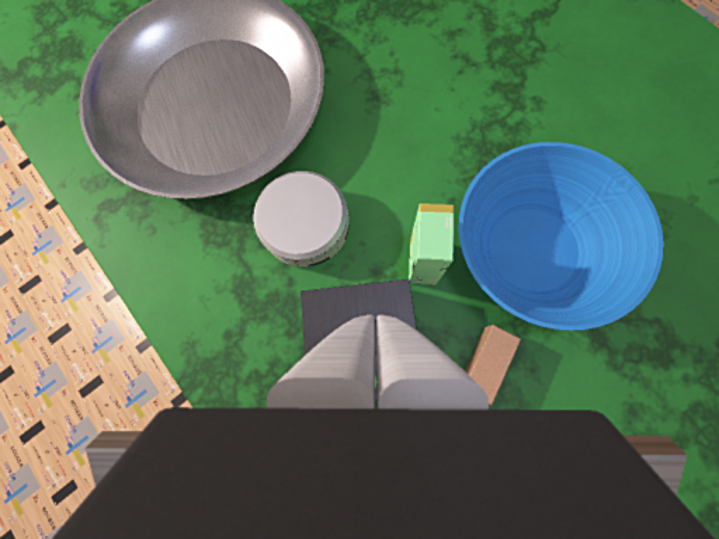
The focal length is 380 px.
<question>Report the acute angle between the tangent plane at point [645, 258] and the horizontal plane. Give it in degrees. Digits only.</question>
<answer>61</answer>
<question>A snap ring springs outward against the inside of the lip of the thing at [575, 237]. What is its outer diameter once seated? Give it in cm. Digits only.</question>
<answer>15.0</answer>
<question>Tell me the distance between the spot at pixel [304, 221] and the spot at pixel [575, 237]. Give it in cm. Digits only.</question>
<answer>24.8</answer>
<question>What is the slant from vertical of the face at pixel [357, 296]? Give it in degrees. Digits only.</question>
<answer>90</answer>
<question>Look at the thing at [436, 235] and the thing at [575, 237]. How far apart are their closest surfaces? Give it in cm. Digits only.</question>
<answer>1.0</answer>
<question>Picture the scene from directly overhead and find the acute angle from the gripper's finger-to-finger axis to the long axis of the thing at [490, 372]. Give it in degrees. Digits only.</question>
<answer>62</answer>
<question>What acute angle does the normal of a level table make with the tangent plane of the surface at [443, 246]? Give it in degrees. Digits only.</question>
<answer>90</answer>
